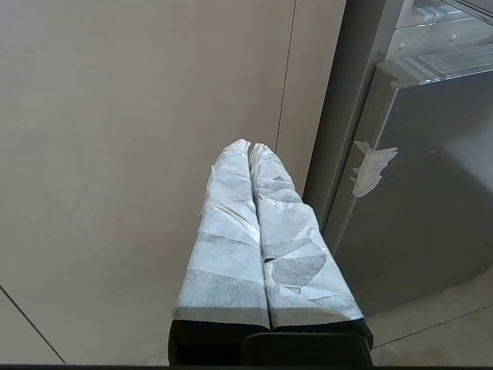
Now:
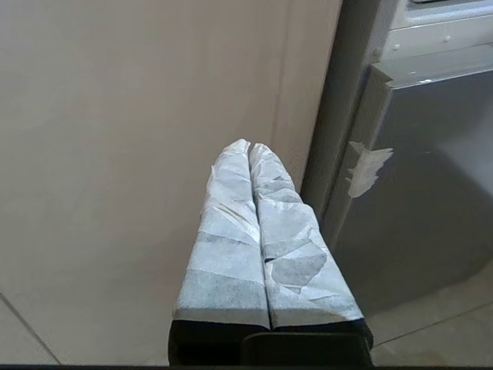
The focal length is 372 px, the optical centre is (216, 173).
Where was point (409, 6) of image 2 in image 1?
[414, 5]
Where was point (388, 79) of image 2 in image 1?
[394, 79]
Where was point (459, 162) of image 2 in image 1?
[464, 162]
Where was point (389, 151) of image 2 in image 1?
[394, 150]
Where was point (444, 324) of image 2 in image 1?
[447, 325]
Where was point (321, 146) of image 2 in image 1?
[325, 146]
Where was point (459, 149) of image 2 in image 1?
[464, 149]
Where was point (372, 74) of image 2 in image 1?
[377, 74]
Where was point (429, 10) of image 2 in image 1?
[435, 9]
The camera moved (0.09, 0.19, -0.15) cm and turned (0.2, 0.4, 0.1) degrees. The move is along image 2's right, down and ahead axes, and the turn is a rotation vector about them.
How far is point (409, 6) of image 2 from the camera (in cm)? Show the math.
Match in image 1: (414, 5)
Lens distortion: small
Corrected for the turn = (414, 5) rotated by (-0.2, -0.4, -0.1) degrees = (410, 7)
Parallax in x = 410 - 409 = 1 px, too small to triangulate
Estimated depth ≈ 43.8 cm
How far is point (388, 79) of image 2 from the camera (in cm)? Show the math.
Match in image 1: (394, 79)
Lens distortion: small
Corrected for the turn = (394, 79) rotated by (-0.2, -0.4, -0.1) degrees = (391, 80)
Parallax in x = 391 - 388 = 3 px, too small to triangulate
Estimated depth ≈ 43.8 cm
